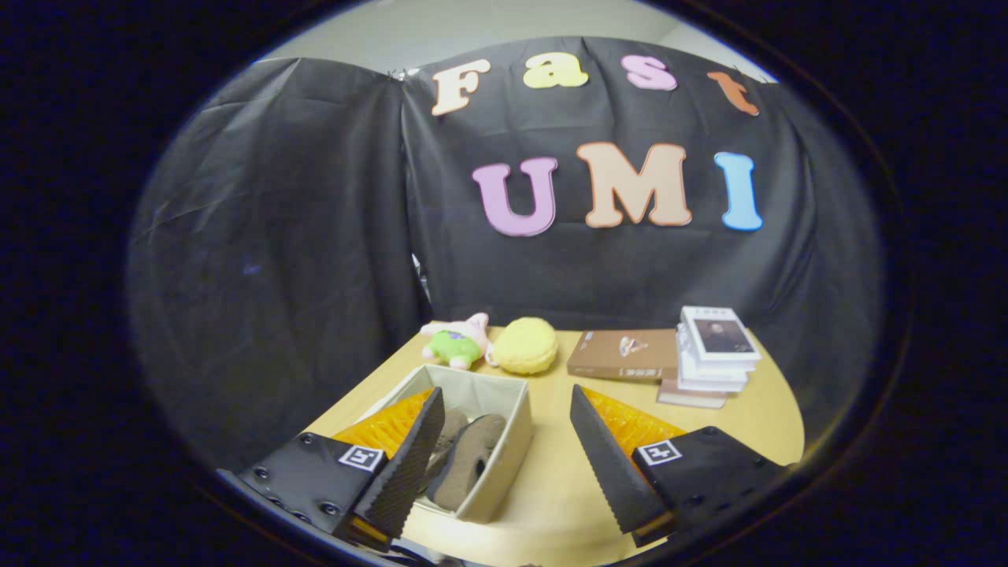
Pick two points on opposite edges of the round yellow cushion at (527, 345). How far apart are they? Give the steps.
Physical size ≈ 15.0 cm
Edges: (494, 345), (557, 345)
Size in the image = 557 - 494 = 63 px
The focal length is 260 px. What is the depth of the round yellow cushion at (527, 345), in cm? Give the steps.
Distance from the camera = focal length · physical size / size in the image = 260 · 15.0 / 63 = 61.9 cm
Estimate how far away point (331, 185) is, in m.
0.58
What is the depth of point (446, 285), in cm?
108.5
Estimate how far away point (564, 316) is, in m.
0.96
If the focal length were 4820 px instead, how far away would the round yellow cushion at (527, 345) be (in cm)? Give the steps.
Distance from the camera = focal length · physical size / size in the image = 4820 · 15.0 / 63 = 1147.6 cm
